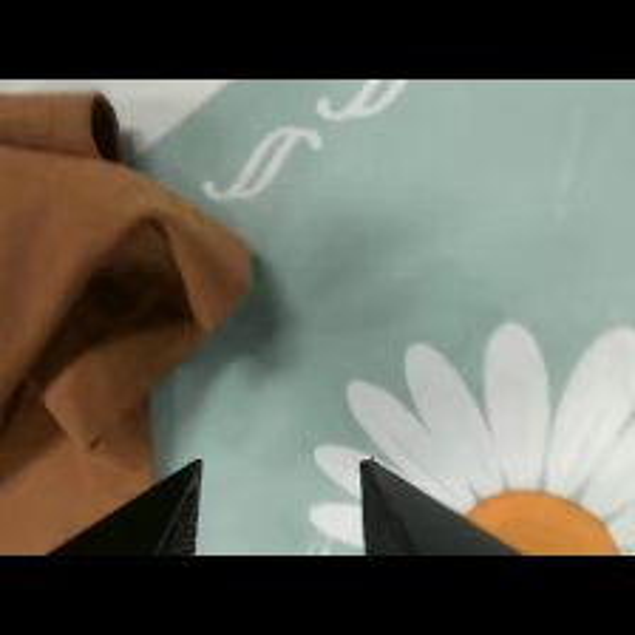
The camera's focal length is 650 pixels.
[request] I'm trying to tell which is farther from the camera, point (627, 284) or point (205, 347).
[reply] point (205, 347)
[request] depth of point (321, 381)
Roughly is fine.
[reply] 19 cm
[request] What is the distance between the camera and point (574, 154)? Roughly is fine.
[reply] 14 cm
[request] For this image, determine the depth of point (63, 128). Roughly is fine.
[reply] 19 cm
